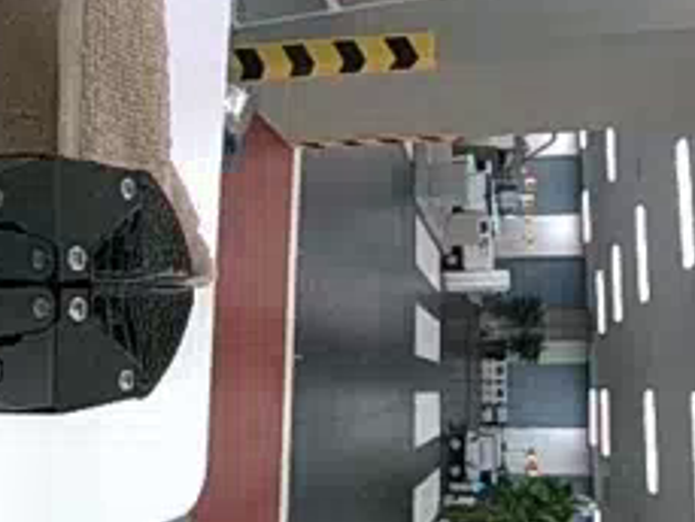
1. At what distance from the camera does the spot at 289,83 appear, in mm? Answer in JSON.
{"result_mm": 2549}
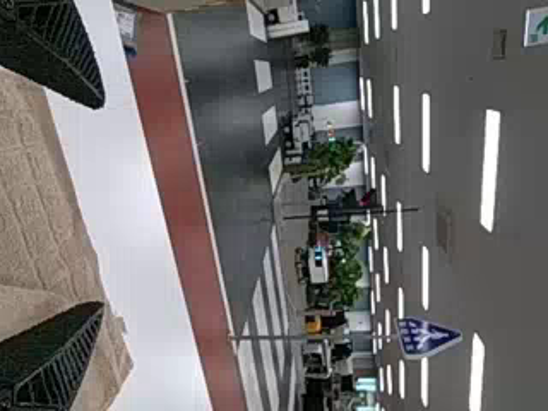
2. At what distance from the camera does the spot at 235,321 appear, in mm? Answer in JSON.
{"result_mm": 4014}
